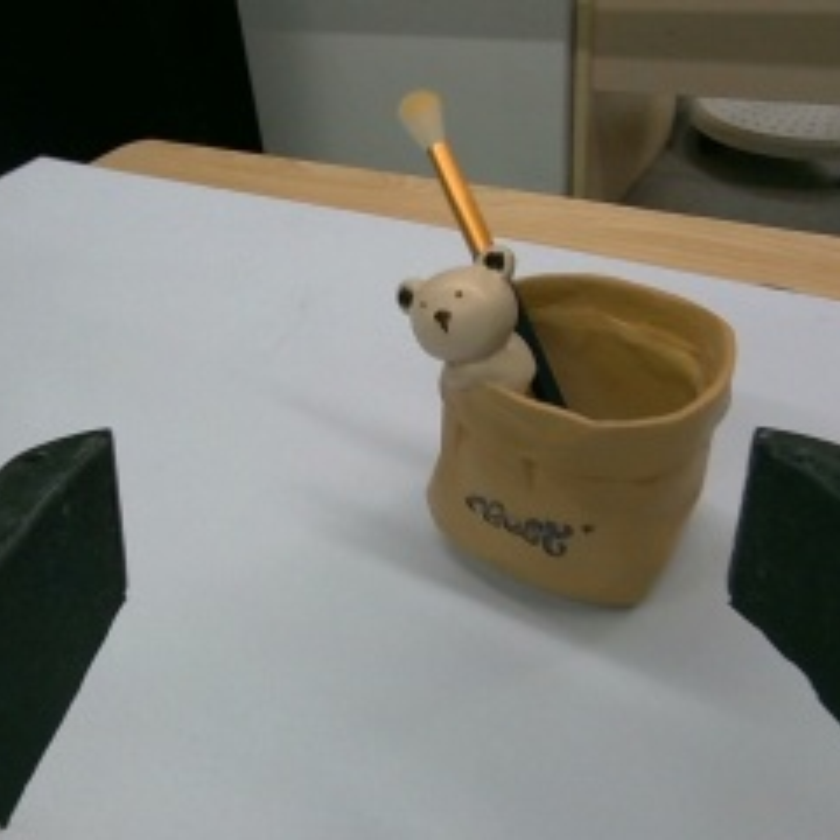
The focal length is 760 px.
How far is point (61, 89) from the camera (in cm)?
138.1
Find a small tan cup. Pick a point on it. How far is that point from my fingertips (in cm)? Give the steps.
Where the fingertips would meet: pixel (418, 464), depth ≈ 11.2 cm
Small tan cup: pixel (565, 488), depth ≈ 20.0 cm
Ahead = object depth - fingertip depth = 20.0 - 11.2 = 8.8 cm
Right of the fingertips ≈ 4.5 cm
Down from the fingertips ≈ 1.1 cm
Distance = sqrt(ahead^2 + right^2 + down^2) = sqrt(8.8^2 + 4.5^2 + 1.1^2) = 9.9 cm
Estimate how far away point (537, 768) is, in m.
0.197
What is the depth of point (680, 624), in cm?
22.2
